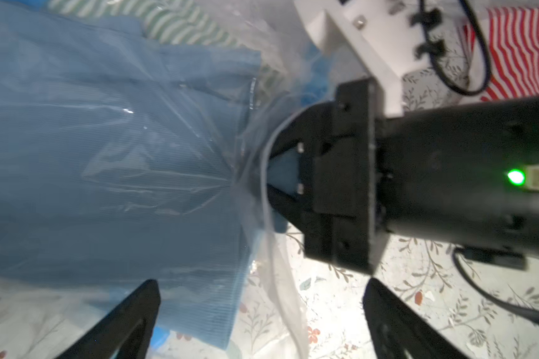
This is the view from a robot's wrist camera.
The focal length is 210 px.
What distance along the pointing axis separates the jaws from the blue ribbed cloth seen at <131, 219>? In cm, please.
8.2 centimetres
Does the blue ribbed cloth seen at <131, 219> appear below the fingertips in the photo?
no
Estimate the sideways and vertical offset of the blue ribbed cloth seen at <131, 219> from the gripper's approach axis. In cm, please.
11.1 centimetres to the left / 3.0 centimetres down
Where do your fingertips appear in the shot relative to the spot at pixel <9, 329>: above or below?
above
